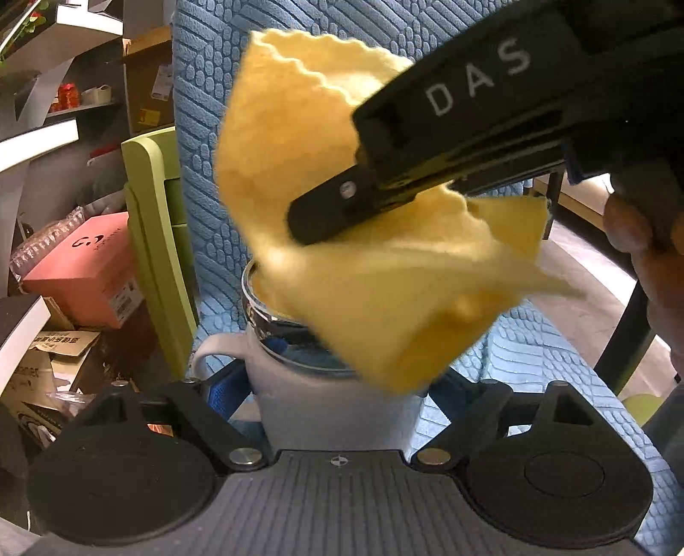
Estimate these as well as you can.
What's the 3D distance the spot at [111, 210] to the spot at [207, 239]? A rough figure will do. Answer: approx. 46 in
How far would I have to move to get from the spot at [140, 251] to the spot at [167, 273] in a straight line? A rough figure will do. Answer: approx. 3 in
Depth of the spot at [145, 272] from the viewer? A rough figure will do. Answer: approx. 18 in
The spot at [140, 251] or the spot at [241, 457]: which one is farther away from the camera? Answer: the spot at [140, 251]
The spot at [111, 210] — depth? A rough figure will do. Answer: approx. 42 in
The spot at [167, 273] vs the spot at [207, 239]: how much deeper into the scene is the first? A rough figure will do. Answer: approx. 6 in
